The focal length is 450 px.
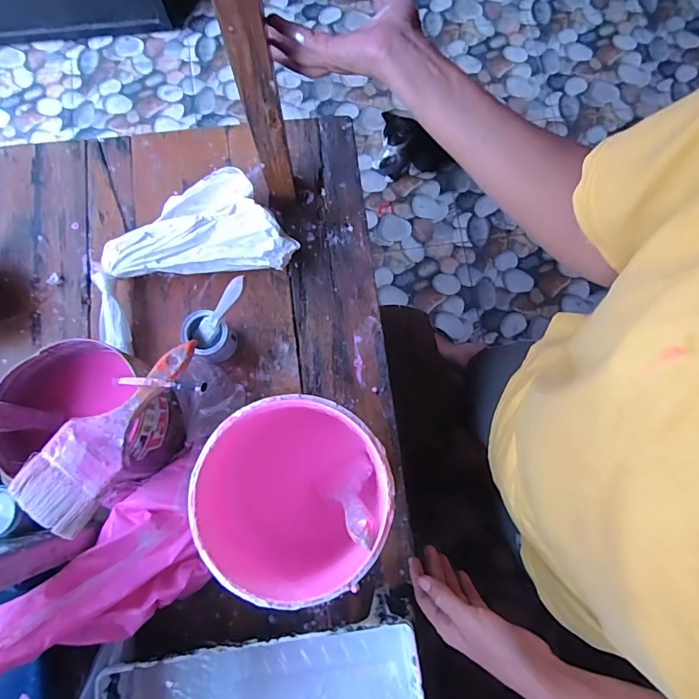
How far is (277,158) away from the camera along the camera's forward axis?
1.761 feet

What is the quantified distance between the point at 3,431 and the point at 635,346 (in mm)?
527

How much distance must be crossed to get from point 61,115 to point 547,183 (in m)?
1.702

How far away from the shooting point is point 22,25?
143.7cm

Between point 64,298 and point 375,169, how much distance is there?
1097mm

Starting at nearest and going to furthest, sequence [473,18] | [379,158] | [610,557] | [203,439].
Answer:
1. [610,557]
2. [203,439]
3. [379,158]
4. [473,18]

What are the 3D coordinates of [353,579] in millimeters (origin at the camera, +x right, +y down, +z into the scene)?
(4, 199, 390)

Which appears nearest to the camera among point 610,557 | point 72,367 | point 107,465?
point 610,557

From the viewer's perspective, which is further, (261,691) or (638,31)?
(638,31)

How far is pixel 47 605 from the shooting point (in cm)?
43.2

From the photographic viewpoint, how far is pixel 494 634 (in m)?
0.390

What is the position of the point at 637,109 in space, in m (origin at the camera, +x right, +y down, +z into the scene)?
(0.986, -0.821, 1.539)

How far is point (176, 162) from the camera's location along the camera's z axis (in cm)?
66.1

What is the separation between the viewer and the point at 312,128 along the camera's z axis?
2.205 ft

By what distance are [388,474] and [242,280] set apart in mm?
266

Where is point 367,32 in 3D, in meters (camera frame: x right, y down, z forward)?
(0.015, -0.253, 0.359)

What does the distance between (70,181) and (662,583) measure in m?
0.789

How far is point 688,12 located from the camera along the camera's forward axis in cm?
164.3

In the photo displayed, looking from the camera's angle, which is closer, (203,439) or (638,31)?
(203,439)

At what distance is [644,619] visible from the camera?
0.225m

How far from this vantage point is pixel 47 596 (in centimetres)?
44.3

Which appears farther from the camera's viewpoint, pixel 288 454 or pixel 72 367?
pixel 288 454

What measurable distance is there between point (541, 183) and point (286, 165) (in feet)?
1.033
